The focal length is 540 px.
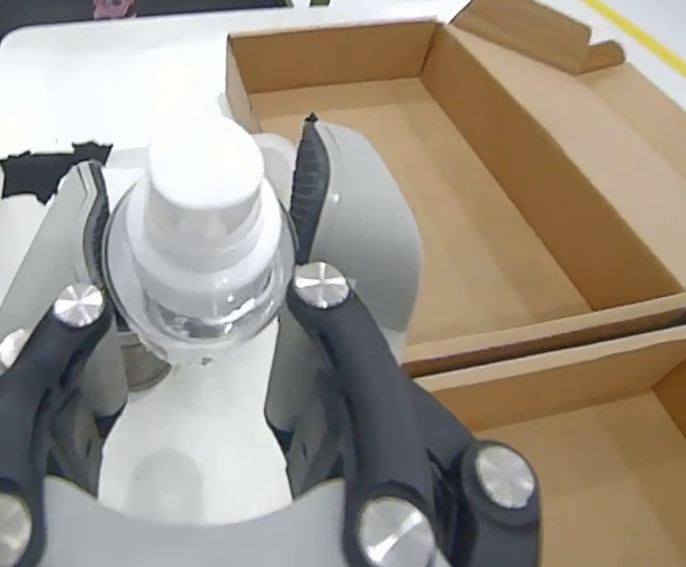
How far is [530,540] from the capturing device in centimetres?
7.6

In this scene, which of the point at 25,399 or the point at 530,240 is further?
the point at 530,240

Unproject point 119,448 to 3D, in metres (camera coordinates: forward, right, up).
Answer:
(0.307, -0.127, -0.095)

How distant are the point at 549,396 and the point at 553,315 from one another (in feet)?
0.28

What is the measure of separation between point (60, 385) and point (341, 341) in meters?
0.04

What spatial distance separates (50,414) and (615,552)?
13.34 inches

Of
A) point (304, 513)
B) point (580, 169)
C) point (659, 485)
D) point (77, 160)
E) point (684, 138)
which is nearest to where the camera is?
point (304, 513)

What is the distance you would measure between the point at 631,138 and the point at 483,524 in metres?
0.55

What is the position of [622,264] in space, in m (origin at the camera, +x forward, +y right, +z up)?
(0.391, 0.177, 0.013)

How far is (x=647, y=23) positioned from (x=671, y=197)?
83.75 inches

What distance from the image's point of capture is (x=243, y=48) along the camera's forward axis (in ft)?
1.49

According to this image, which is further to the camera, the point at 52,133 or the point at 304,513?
the point at 52,133

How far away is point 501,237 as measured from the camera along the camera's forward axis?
447mm

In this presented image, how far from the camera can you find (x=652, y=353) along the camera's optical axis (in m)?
0.34

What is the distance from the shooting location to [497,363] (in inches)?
12.09

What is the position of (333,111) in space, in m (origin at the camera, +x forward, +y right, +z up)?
(0.502, -0.010, 0.159)

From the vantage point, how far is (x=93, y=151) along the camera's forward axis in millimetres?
289

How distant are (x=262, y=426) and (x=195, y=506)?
0.06 m

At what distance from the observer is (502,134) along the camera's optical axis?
469 mm

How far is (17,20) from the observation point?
30.61 inches

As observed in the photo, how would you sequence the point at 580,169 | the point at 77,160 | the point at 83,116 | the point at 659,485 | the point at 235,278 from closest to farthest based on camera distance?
the point at 235,278 < the point at 77,160 < the point at 659,485 < the point at 580,169 < the point at 83,116

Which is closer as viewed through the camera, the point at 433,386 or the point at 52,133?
the point at 433,386

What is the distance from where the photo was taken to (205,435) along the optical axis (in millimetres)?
322
